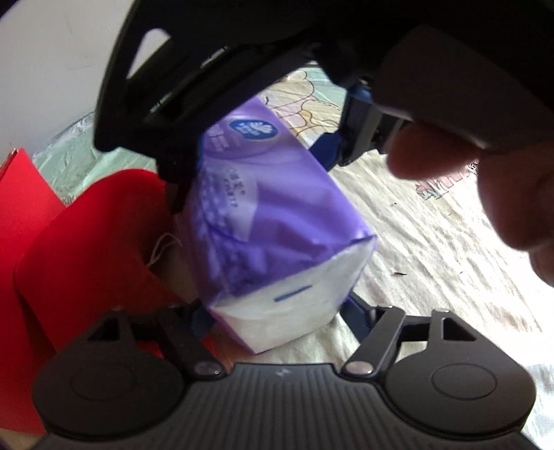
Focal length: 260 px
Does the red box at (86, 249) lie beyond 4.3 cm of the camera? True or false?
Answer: True
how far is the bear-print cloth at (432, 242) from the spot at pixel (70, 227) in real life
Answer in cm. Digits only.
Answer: 23.3
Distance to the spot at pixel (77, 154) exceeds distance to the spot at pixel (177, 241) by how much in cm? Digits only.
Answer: 12.8
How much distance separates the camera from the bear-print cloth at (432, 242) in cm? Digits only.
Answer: 16.5
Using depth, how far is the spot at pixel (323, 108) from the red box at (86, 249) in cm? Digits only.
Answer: 27.3
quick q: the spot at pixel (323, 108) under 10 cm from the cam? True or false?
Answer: False
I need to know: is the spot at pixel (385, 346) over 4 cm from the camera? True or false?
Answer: True
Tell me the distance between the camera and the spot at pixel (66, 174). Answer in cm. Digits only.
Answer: 28.1
